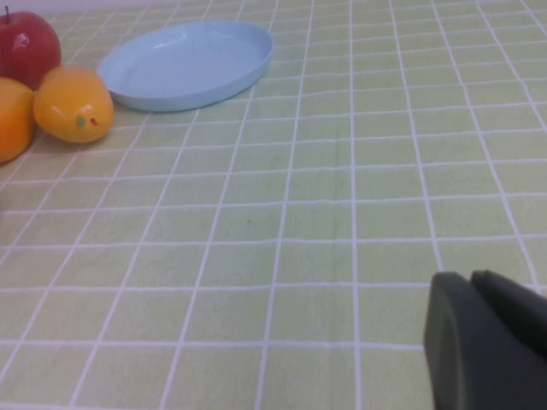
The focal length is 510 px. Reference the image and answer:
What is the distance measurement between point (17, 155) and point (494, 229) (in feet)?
1.262

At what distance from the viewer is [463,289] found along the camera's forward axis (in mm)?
105

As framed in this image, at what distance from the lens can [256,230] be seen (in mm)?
342

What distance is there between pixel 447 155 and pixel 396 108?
0.263 feet

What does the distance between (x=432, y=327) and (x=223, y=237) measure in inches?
9.38

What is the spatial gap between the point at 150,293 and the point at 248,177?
12.4 cm

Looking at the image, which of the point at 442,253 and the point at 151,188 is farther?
the point at 151,188

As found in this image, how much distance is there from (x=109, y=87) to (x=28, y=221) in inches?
7.42

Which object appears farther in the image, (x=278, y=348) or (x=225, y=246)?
(x=225, y=246)

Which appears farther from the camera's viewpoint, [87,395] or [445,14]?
[445,14]

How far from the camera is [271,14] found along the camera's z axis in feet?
2.160

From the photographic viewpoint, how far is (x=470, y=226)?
12.65 inches

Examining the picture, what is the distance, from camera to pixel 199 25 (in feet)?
1.996

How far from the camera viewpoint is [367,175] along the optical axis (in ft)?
1.227

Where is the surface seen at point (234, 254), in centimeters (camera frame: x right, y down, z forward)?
(-2.0, 2.8, 32.6)

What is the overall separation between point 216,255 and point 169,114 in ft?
0.670

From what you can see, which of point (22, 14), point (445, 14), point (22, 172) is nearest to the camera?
point (22, 172)

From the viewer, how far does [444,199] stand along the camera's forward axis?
1.128 ft

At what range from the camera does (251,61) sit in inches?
21.31

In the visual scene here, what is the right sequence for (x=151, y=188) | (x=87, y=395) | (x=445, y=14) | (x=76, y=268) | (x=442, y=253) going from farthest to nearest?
1. (x=445, y=14)
2. (x=151, y=188)
3. (x=76, y=268)
4. (x=442, y=253)
5. (x=87, y=395)

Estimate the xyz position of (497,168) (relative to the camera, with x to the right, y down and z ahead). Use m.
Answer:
(0.162, -0.030, 0.363)

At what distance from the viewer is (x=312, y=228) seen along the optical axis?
1.105 ft

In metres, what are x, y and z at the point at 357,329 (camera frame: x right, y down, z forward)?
(0.048, 0.062, 0.271)
